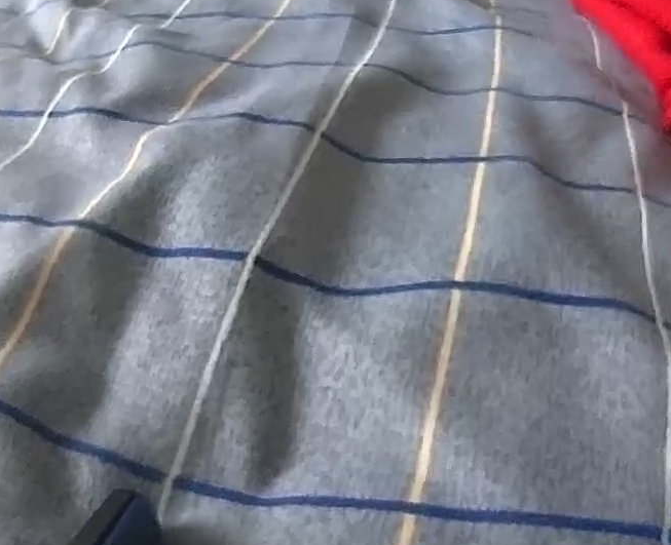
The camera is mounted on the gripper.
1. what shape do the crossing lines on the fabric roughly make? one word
Rectangles
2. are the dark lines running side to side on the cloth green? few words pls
No, they're blue
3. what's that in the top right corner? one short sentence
It's something bright red, only partly in view, and I can't tell exactly what it is.
4. More than 10 cm between the camera and the grey checked bedspread at pixel (324, 257)? True or false?
true
